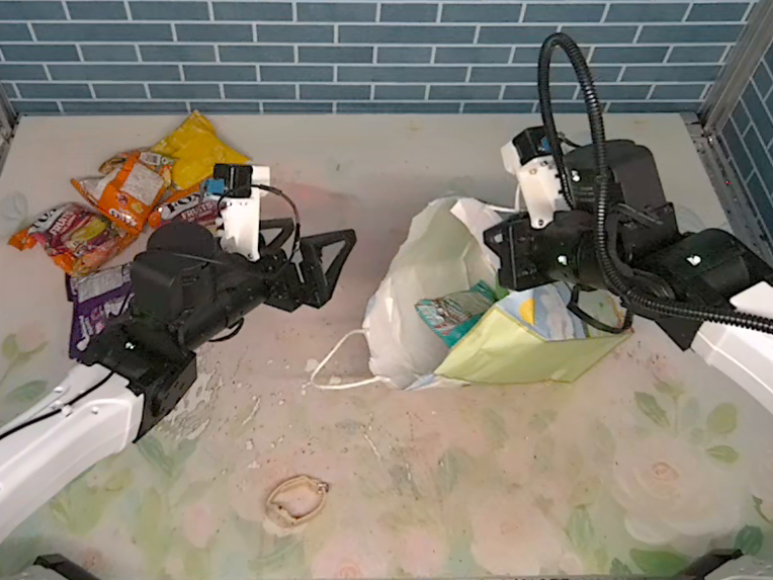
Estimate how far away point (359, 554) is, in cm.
81.3
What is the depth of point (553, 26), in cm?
115.5
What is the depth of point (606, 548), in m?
0.82
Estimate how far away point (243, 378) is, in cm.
95.2
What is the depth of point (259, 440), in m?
0.90
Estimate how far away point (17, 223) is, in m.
1.11
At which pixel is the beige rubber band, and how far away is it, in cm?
(280, 518), 82.0 cm
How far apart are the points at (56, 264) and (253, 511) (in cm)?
42.7
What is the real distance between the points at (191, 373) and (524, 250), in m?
0.32
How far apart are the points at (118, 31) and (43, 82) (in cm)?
18.7
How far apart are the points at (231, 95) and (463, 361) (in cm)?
66.5
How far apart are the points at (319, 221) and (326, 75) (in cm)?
25.6
